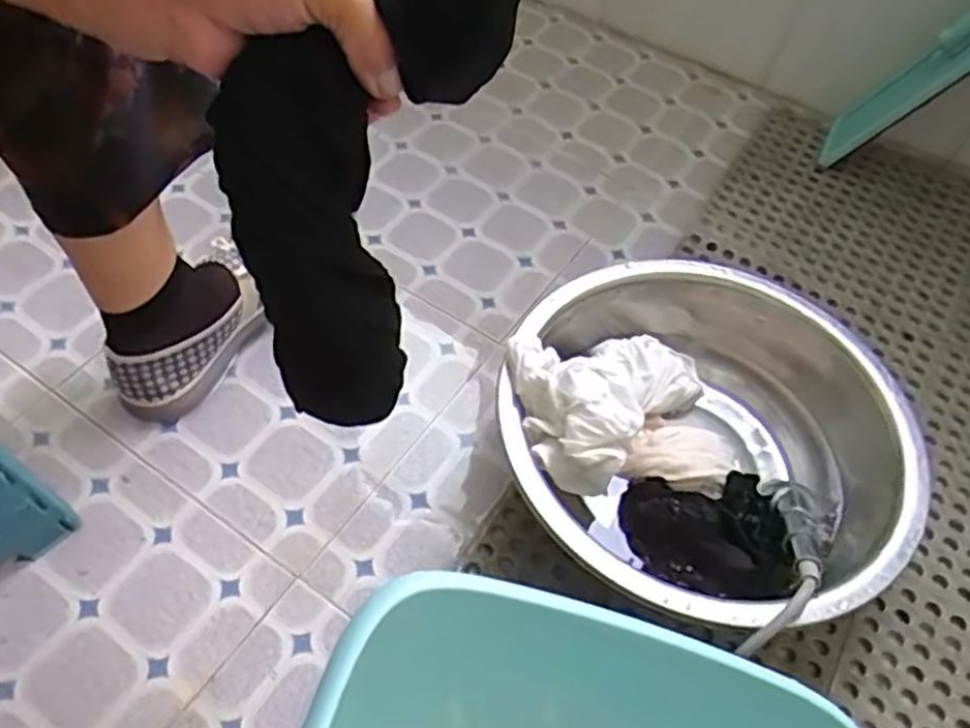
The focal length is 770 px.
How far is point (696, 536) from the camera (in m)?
0.562
